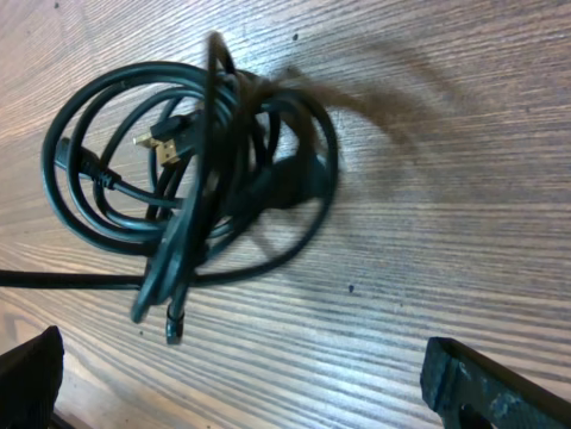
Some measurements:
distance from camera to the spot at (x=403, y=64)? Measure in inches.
6.3 in
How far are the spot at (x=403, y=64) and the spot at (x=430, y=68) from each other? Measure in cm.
1.0 cm
